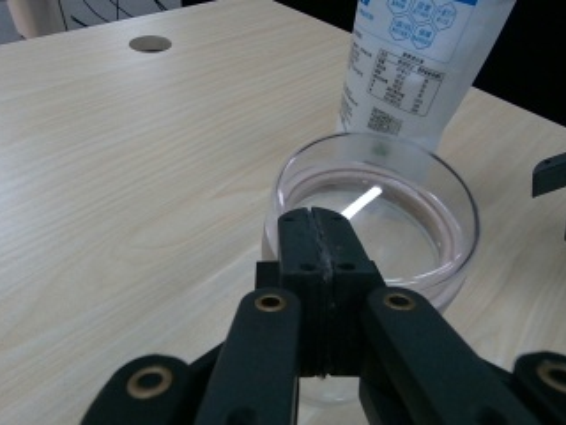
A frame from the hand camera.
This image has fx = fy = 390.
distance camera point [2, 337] 196mm
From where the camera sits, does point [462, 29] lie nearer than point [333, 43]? yes
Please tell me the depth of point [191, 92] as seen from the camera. 385mm
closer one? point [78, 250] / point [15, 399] point [15, 399]
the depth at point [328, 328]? 81mm
